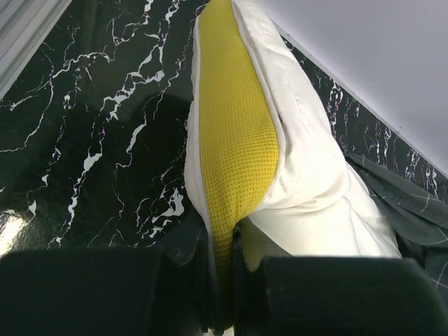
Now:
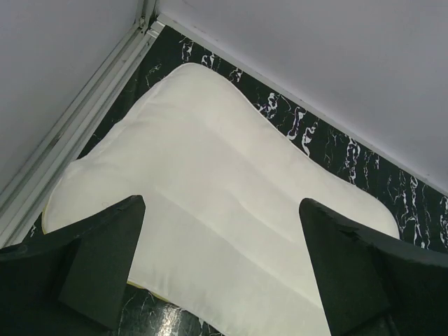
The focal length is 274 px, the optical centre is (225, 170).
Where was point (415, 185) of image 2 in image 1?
[388, 136]
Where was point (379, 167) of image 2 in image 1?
[358, 115]
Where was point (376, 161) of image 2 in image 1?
[357, 109]
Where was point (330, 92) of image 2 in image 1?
[321, 26]
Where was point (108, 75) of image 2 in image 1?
out of view
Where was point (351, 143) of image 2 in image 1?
[335, 87]
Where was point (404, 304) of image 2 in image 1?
on the gripper
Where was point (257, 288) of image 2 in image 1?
hidden
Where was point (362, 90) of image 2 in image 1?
[355, 27]
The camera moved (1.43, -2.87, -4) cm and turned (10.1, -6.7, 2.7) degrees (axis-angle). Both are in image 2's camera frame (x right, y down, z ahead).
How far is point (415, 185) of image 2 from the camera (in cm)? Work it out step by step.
Same point in image 1: (388, 136)
Lens distortion: small
Corrected for the turn = (388, 136) rotated by (-10.1, 6.7, -2.7) degrees = (432, 175)
Shift in x = 432 − 415 = 17 px
Pixels from centre = 432 − 225 = 207 px
Depth = (focal length × move right − pixels from centre × move ahead) ÷ shift = (274 × 1.43 − 207 × (-4)) ÷ 17 = (391.82 − (-828)) ÷ 17 = 1219.82 ÷ 17 = 71.8 cm
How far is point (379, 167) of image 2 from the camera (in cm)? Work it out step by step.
Same point in image 1: (358, 115)
Lens distortion: small
Corrected for the turn = (358, 115) rotated by (-10.1, 6.7, -2.7) degrees = (395, 155)
Shift in x = 395 − 379 = 16 px
Pixels from centre = 395 − 225 = 170 px
Depth = (focal length × move right − pixels from centre × move ahead) ÷ shift = (274 × 1.43 − 170 × (-4)) ÷ 16 = (391.82 − (-680)) ÷ 16 = 1071.82 ÷ 16 = 67.0 cm
